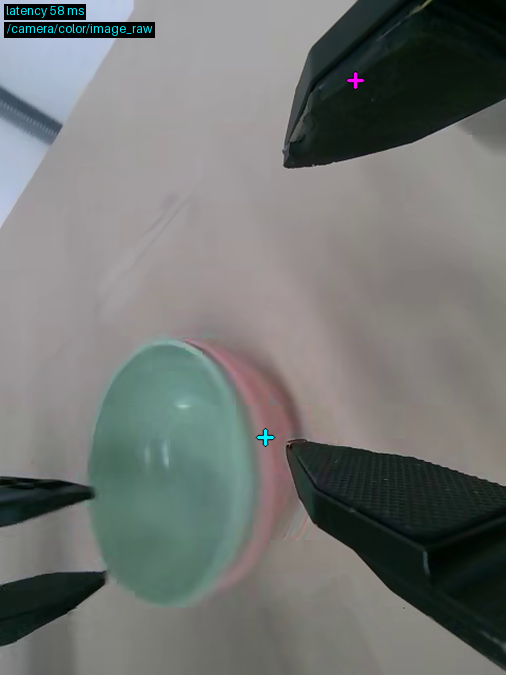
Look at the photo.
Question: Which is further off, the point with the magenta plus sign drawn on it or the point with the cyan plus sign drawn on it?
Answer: I'd go with the point with the cyan plus sign drawn on it.

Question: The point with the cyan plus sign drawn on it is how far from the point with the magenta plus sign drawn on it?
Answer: About 16.9 cm apart.

